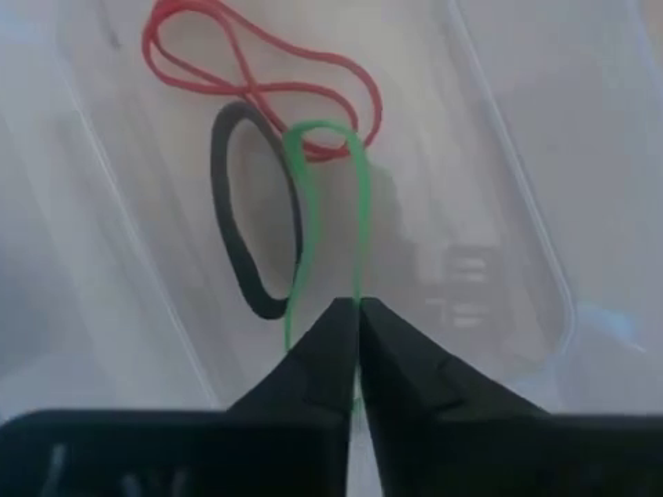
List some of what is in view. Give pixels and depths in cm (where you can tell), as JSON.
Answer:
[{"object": "bin", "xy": [522, 262], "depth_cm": 13.7}, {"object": "green band", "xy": [336, 207]}]

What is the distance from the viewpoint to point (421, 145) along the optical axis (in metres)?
0.135

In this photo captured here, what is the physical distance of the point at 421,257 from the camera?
138 millimetres

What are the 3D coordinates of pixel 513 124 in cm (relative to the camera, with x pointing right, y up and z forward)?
(5.4, 3.7, 13.5)

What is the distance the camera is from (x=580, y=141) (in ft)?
0.443

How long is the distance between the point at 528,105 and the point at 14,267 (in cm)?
17.1

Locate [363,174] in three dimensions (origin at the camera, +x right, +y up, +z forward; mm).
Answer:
(10, 22, 136)

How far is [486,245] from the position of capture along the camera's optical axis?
137mm

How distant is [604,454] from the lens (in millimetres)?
35

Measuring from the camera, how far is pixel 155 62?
0.134m

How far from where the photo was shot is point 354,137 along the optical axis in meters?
0.135

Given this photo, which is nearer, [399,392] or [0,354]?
[399,392]

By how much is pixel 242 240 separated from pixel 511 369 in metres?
0.092

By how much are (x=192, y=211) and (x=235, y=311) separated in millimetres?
34

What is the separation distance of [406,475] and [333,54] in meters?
0.112

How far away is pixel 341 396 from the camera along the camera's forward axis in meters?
0.061

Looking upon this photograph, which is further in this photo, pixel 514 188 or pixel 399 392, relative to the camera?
pixel 514 188

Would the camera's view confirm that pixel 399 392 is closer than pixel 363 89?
Yes
